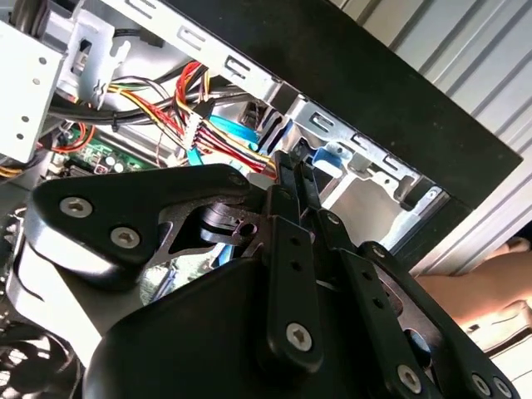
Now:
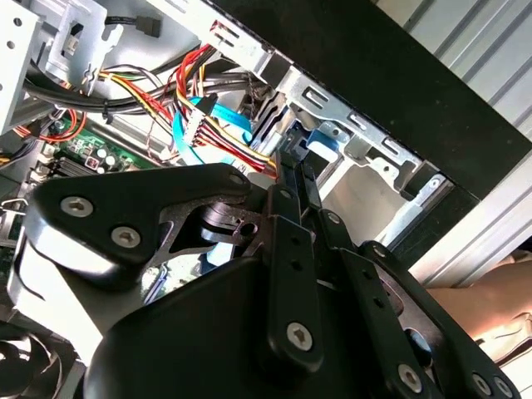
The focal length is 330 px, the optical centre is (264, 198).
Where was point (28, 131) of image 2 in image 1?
[41, 145]
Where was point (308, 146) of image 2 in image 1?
[314, 163]
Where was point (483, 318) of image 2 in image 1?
[478, 305]
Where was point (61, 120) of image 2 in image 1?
[70, 131]
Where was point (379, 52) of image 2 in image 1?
[380, 81]
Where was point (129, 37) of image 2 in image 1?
[134, 49]
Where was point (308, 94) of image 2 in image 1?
[315, 119]
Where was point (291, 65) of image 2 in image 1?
[299, 93]
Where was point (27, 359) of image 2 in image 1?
[47, 357]
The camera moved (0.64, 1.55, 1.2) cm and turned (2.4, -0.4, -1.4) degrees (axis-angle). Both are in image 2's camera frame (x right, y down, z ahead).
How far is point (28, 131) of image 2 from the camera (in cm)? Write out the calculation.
In image 1: (41, 145)
Lens distortion: small
Without the rotation = (41, 145) rotated by (-2.4, 0.4, 1.4) degrees = (47, 154)
Disparity in y = 154 − 131 = 23 px
Pixels from centre = 154 − 198 = -44 px
Depth = (focal length × move down − pixels from centre × move ahead) / disparity = (330 × 1.55 − (-44) × 1.2) / 23 = (511.5 − (-52.8)) / 23 = 564.3 / 23 = 24.5 cm
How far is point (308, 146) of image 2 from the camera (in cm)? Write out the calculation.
In image 1: (314, 163)
Lens distortion: small
Without the rotation = (314, 163) rotated by (-2.4, 0.4, 1.4) degrees = (317, 178)
Disparity in y = 178 − 146 = 32 px
Pixels from centre = 178 − 198 = -20 px
Depth = (focal length × move down − pixels from centre × move ahead) / disparity = (330 × 1.55 − (-20) × 1.2) / 32 = (511.5 − (-24)) / 32 = 535.5 / 32 = 16.7 cm
